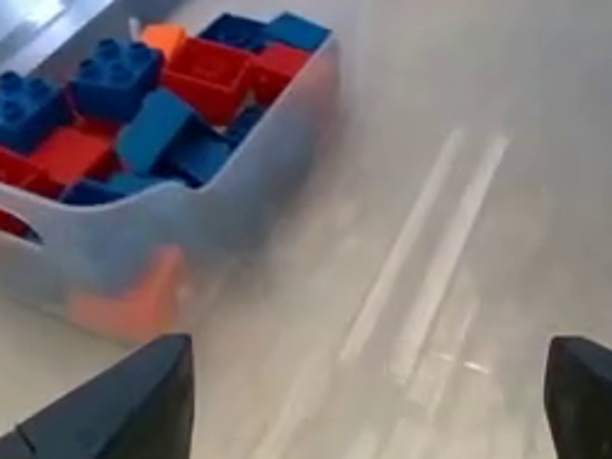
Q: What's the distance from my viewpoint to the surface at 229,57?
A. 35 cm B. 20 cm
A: A
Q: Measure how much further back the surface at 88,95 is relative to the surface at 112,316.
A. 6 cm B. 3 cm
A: A
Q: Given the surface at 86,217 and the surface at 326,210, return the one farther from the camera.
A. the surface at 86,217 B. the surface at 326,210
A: B
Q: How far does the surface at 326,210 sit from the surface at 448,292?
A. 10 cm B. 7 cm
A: B
